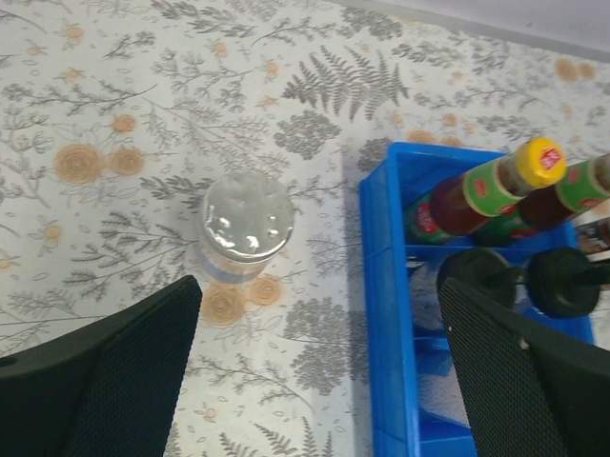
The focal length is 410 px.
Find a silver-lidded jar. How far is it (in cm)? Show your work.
Position in the image: (248, 209)
Opposite edges: (200, 224), (292, 230)
Size in pixels = sqrt((292 - 200)^2 + (230 - 224)^2) = 92 px
Actual size: about 5.4 cm
Depth = focal length * actual size / size in pixels = 410 * 5.4 / 92 = 24.1 cm
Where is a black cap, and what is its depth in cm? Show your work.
Position in the image: (564, 299)
Opposite edges: (555, 250), (570, 317)
Size in pixels = sqrt((570 - 555)^2 + (317 - 250)^2) = 69 px
Actual size: about 5.8 cm
Depth = focal length * actual size / size in pixels = 410 * 5.8 / 69 = 34.5 cm
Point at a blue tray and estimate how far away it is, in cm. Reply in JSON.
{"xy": [410, 433], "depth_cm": 30.9}
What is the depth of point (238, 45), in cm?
44.7
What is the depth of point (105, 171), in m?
0.373
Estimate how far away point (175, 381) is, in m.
0.124
